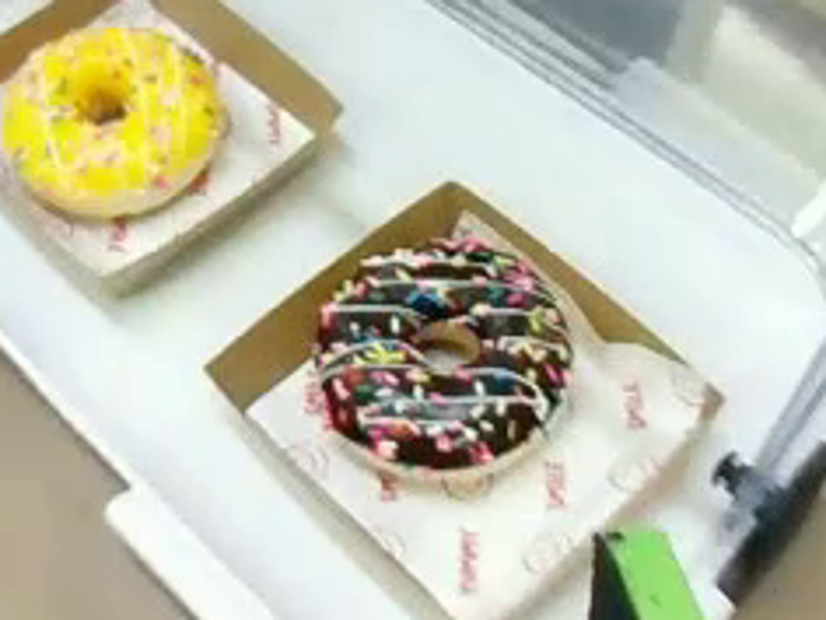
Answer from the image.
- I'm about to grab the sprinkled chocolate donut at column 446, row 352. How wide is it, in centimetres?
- 9.0 centimetres
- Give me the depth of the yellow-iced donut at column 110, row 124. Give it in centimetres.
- 52.4 centimetres
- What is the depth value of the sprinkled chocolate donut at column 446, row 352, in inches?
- 18.6 inches
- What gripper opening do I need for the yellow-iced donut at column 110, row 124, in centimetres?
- 9.3 centimetres
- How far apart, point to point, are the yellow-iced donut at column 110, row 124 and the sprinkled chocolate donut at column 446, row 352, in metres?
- 0.169 metres
